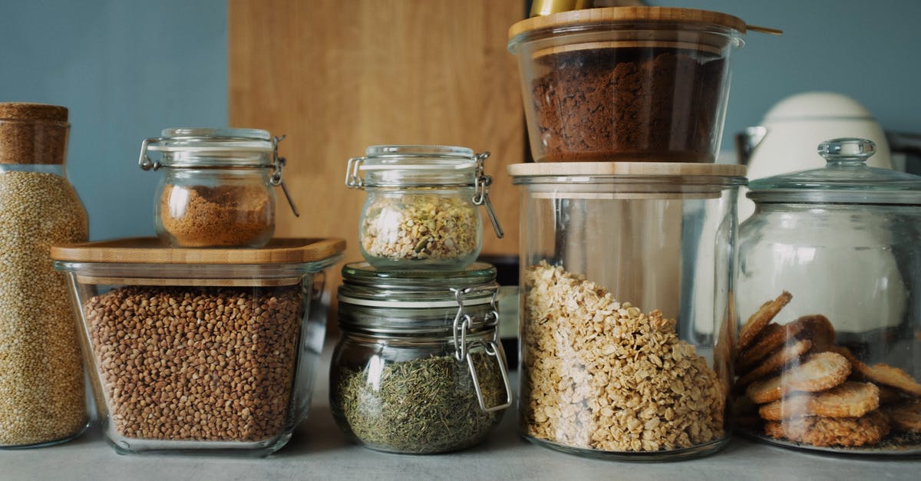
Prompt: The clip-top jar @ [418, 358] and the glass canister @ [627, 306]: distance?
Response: 12.8 cm

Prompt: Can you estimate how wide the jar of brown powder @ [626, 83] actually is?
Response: 12.3 cm

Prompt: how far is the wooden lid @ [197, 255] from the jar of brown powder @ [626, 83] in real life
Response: 27.1 cm

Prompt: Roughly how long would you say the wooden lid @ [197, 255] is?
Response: 17.2 cm

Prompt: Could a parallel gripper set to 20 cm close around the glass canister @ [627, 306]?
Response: Yes

